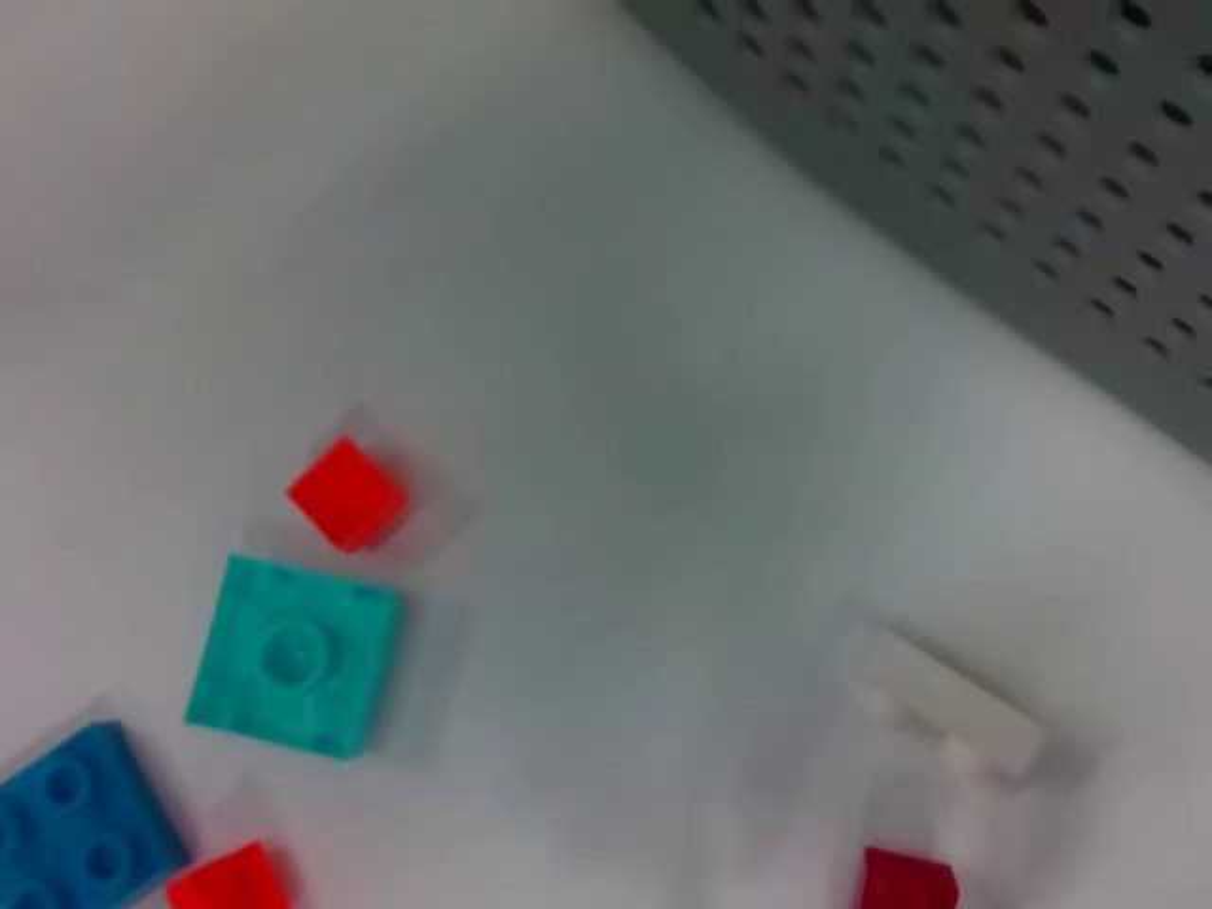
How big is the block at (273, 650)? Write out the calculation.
True size ~ 3.3 cm
Opposite edges: (210, 636), (387, 678)
Size in the image = sqrt((387 - 210)**2 + (678 - 636)**2) = 182 px
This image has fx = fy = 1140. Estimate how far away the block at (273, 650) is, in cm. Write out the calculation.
Distance = focal length * true size / size in the image = 1140 * 3.3 / 182 = 20.7 cm
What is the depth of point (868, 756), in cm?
20.9
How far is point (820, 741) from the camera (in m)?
0.21
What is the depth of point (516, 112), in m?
0.24
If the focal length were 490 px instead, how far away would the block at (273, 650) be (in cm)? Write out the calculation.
Distance = focal length * true size / size in the image = 490 * 3.3 / 182 = 8.9 cm
